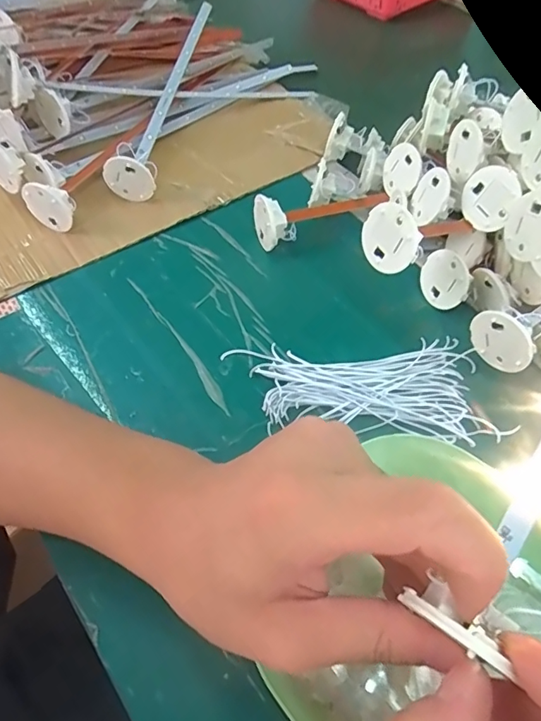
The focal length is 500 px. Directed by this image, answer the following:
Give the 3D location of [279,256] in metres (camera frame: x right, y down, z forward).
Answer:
(0.006, -0.077, 0.373)

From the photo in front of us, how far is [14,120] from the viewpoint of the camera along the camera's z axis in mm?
372

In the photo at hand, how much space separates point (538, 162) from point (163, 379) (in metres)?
0.26

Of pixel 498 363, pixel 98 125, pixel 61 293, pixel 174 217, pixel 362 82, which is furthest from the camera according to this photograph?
pixel 362 82

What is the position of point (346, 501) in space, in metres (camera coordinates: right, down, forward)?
(0.020, 0.037, 0.132)

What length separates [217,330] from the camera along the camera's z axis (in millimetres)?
332

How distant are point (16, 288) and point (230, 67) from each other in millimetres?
346

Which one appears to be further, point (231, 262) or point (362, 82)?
point (362, 82)

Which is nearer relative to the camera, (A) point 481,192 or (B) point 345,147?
(A) point 481,192

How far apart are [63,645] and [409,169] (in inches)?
18.48

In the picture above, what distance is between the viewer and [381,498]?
13.0 centimetres

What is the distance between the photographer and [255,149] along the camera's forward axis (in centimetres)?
45.6

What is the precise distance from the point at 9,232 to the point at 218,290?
0.541 ft

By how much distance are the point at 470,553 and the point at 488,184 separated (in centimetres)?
26.6

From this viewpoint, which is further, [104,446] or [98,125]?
[98,125]

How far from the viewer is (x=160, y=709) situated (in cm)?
21.1

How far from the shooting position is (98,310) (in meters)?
0.34

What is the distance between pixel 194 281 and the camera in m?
0.35

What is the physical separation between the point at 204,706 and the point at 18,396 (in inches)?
6.18

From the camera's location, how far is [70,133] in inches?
16.01

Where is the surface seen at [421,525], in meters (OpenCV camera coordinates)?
(0.038, 0.041, 0.125)

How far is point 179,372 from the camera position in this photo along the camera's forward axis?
310 mm

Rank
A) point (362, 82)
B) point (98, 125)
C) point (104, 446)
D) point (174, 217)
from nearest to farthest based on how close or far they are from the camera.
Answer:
1. point (104, 446)
2. point (174, 217)
3. point (98, 125)
4. point (362, 82)
